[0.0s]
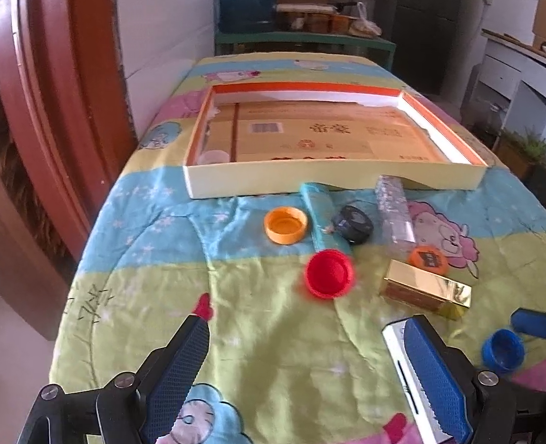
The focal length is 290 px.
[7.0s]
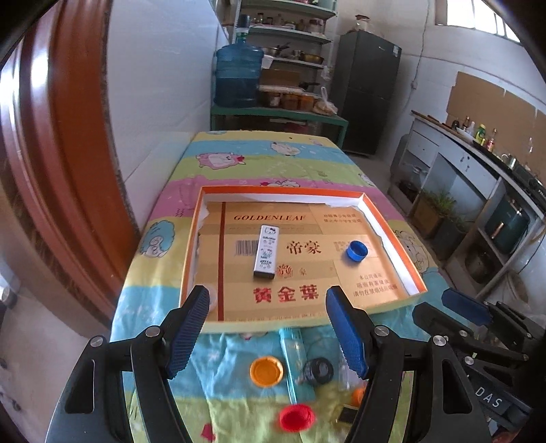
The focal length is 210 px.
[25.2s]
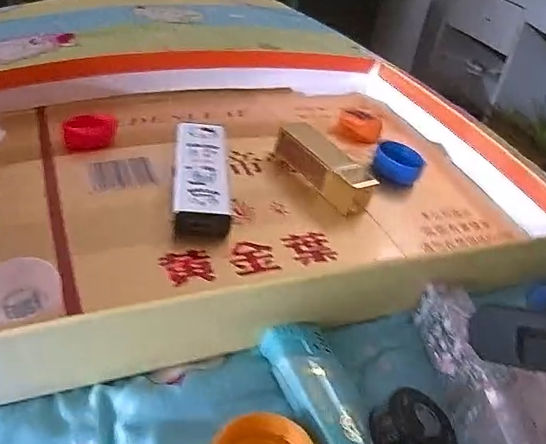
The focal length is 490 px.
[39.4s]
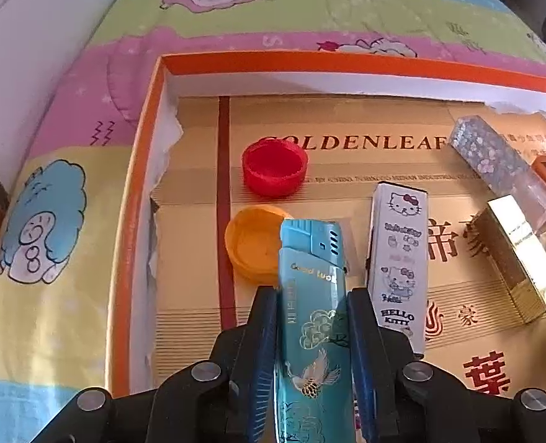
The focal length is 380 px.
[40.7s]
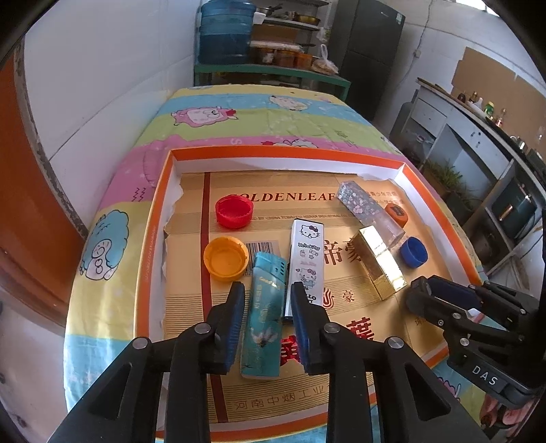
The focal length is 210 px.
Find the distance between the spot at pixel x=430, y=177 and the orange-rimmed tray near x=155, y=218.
1468 mm
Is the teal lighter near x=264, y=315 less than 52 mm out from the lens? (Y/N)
N
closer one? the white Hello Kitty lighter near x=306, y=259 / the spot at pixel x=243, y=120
the white Hello Kitty lighter near x=306, y=259
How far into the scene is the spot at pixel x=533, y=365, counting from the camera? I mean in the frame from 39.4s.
135 mm
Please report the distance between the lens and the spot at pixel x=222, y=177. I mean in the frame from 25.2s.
225 mm
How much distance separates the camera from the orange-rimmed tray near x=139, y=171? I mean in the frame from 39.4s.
158 mm
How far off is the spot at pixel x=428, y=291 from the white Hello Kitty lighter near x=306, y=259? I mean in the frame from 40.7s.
113 mm
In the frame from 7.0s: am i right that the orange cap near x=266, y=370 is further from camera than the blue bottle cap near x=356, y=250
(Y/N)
N
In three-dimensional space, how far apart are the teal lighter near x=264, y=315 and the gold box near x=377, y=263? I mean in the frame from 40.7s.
95 mm
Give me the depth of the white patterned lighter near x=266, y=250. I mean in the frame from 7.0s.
262 mm
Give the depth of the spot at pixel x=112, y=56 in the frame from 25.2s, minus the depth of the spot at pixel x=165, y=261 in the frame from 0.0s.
101 mm
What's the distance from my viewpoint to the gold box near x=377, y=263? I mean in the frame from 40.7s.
148 mm
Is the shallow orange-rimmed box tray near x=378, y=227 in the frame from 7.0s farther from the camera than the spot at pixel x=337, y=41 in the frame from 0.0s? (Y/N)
N
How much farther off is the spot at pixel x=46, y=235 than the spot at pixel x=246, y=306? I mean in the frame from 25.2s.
43 mm
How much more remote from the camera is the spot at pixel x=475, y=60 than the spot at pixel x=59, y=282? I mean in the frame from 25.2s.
1404 mm
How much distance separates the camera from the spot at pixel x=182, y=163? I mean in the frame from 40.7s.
195 mm
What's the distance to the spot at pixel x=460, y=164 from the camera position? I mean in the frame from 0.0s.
243 mm
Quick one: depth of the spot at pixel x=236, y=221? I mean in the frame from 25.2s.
222 mm
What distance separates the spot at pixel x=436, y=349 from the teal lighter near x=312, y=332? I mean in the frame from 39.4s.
64 mm
